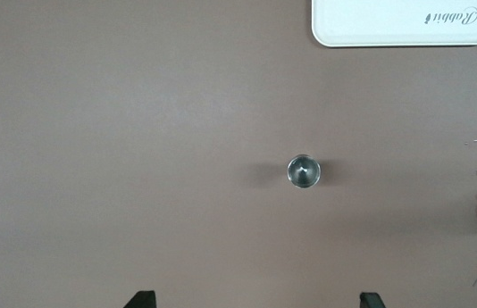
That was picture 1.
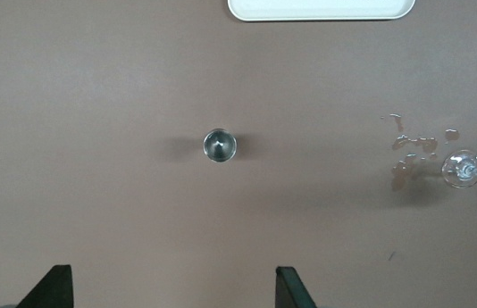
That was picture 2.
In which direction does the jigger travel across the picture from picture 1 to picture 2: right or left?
left
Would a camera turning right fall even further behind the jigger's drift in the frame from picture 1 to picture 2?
yes
